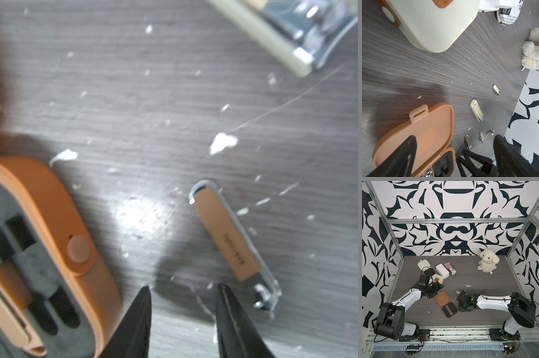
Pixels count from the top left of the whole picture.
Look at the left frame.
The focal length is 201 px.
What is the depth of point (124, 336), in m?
0.066
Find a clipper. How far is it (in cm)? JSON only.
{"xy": [232, 241], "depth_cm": 8.8}
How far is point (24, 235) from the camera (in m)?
0.094
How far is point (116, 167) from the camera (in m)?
0.092
